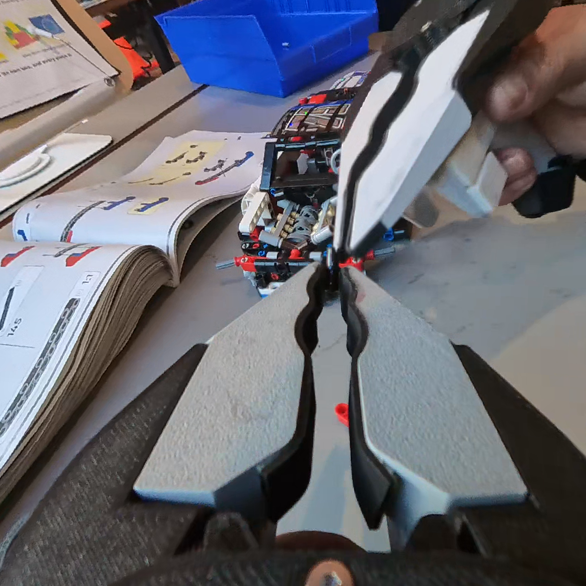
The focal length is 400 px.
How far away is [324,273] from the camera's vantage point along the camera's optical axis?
0.130 meters

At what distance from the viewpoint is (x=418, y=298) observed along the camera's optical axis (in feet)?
0.822

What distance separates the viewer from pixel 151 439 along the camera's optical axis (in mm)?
75

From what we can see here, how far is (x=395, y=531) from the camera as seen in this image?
0.157 metres

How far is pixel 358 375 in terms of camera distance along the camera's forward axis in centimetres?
8.6

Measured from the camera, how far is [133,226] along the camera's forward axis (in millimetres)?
342

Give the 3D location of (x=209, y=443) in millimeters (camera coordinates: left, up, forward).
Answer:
(14, -27, 73)

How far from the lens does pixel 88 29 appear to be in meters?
0.582

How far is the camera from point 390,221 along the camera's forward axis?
142 mm

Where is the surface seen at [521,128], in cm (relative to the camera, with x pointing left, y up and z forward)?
(-11.2, 8.0, 18.8)

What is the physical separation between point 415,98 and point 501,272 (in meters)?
0.145

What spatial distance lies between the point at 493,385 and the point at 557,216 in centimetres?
25.2

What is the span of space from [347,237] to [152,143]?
1.672 ft

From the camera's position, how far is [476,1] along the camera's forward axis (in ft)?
0.513

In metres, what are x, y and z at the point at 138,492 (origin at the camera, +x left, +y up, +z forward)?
(0.024, -0.032, 0.066)
